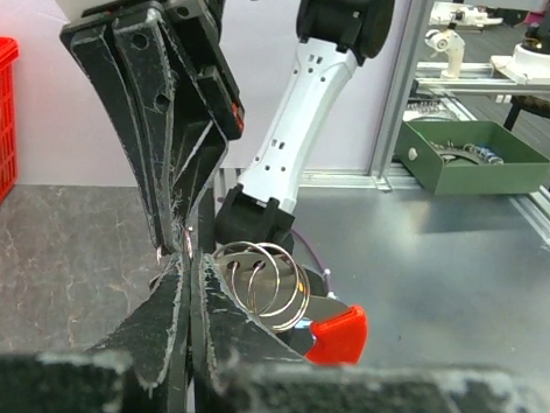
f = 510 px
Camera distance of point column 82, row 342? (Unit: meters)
0.568 meters
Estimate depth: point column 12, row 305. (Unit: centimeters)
59.8 centimeters
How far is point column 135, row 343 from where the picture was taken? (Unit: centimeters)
8.0 centimeters
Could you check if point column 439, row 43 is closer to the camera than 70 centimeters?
no
